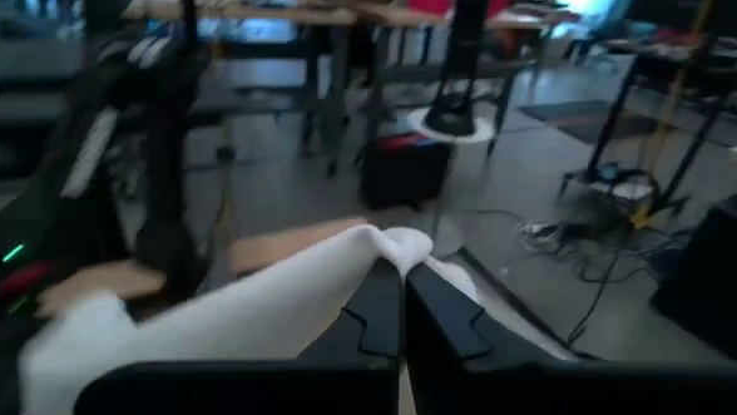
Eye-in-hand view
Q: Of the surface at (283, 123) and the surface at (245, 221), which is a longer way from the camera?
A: Looks like the surface at (283, 123).
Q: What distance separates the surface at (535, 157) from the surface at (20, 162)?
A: Roughly 10.4 feet.
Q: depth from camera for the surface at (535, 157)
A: Roughly 10.6 feet from the viewpoint.
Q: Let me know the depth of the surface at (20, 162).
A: Approximately 2.6 feet.
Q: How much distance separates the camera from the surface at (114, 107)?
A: 1.4 feet.
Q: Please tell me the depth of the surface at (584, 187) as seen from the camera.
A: Its depth is about 9.3 feet.
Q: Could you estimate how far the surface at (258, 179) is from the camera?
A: Close to 8.3 feet.
